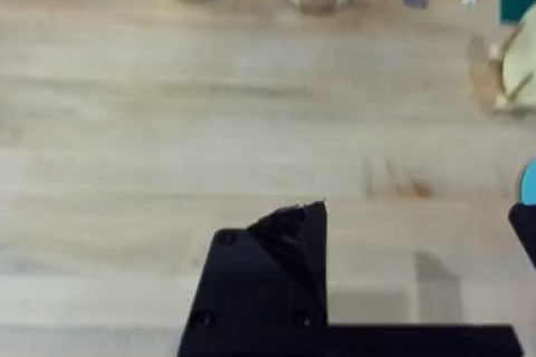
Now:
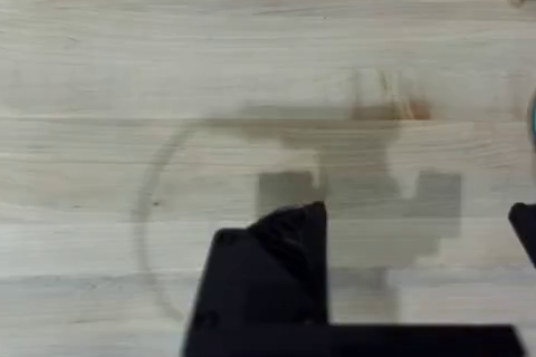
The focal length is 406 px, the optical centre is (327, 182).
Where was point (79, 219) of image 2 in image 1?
[127, 274]
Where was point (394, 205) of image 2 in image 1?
[404, 271]
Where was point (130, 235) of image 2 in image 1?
[167, 290]
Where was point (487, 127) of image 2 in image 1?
[480, 205]
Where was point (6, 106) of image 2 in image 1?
[89, 180]
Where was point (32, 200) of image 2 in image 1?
[91, 256]
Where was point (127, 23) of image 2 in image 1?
[193, 123]
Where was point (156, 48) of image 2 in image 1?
[212, 140]
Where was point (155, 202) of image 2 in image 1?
[194, 261]
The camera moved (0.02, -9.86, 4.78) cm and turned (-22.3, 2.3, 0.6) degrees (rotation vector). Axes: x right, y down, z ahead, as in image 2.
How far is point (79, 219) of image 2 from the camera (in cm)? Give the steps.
Same point in image 1: (127, 274)
Lens distortion: small
Without the rotation = (127, 274) rotated by (22.3, -2.3, -0.6) degrees = (109, 116)
Shift in y = 116 − 219 = -103 px
Pixels from centre = 116 − 182 = -66 px
Depth = (focal length × move down − pixels from centre × move ahead) ÷ shift = (406 × (-9.86) − (-66) × 4.78) ÷ (-103) = (-4003.16 − (-315.48)) ÷ (-103) = -3687.68 ÷ (-103) = 35.8 cm
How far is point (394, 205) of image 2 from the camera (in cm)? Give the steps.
Same point in image 1: (404, 271)
Lens distortion: small
Without the rotation = (404, 271) rotated by (22.3, -2.3, -0.6) degrees = (387, 110)
Shift in y = 110 − 205 = -95 px
Pixels from centre = 110 − 182 = -72 px
Depth = (focal length × move down − pixels from centre × move ahead) ÷ shift = (406 × (-9.86) − (-72) × 4.78) ÷ (-95) = (-4003.16 − (-344.16)) ÷ (-95) = -3659 ÷ (-95) = 38.5 cm
